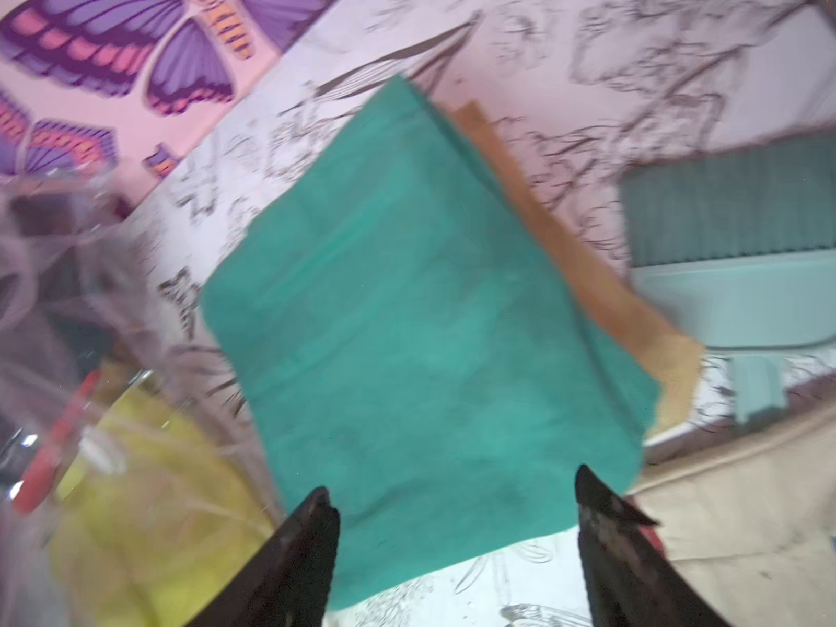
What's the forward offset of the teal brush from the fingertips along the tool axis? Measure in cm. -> 12.9 cm.
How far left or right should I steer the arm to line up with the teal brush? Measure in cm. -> Right: 17.4 cm.
